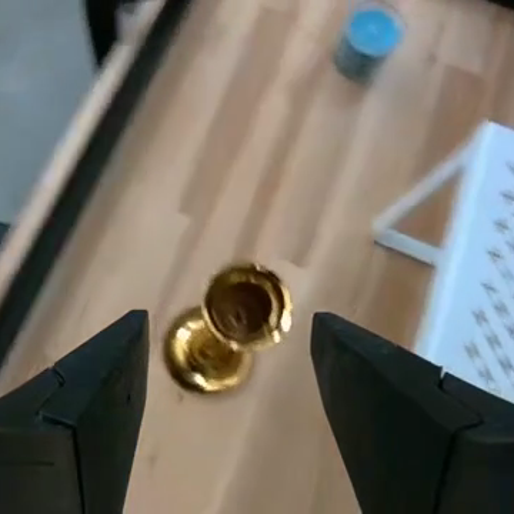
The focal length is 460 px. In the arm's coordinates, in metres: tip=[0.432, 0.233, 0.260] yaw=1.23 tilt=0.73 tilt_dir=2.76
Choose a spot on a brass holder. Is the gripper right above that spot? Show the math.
Brass holder: pixel (240, 321)
Where the gripper would land: (200, 411)
Gap right in the picture ≈ 0.009 m
Gap up in the picture ≈ 0.020 m
Picture right, in the arm's axes = (cos(yaw), sin(yaw)) = (cos(1.23), sin(1.23)) = (0.334, 0.942)
Picture up, in the arm's axes = (-sin(yaw), cos(yaw)) = (-0.942, 0.334)
Move = gap right · picture right + gap up · picture up = 0.009 · (0.334, 0.942) + 0.020 · (-0.942, 0.334) = (-0.016, 0.015) m
Goal = tip + move = (0.432, 0.233) + (-0.016, 0.015) = (0.416, 0.248) m
Length of the move = √((-0.016)² + 0.015²) = 0.022 m
Lined up (within 0.02 m)? 0.022 ≥ 0.02, so no
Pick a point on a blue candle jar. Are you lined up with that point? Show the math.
Blue candle jar: pixel (373, 29)
Where the gripper would land: (200, 411)
Gap right in the picture ≈ 0.147 m
Gap up in the picture ≈ 0.306 m
Picture right, in the arm's axes = (cos(yaw), sin(yaw)) = (cos(1.23), sin(1.23)) = (0.334, 0.942)
Picture up, in the arm's axes = (-sin(yaw), cos(yaw)) = (-0.942, 0.334)
Move = gap right · picture right + gap up · picture up = 0.147 · (0.334, 0.942) + 0.306 · (-0.942, 0.334) = (-0.239, 0.241) m
Goal = tip + move = (0.432, 0.233) + (-0.239, 0.241) = (0.193, 0.474) m
Length of the move = √((-0.239)² + 0.241²) = 0.339 m
Lined up (within 0.02 m)? 0.339 ≥ 0.02, so no
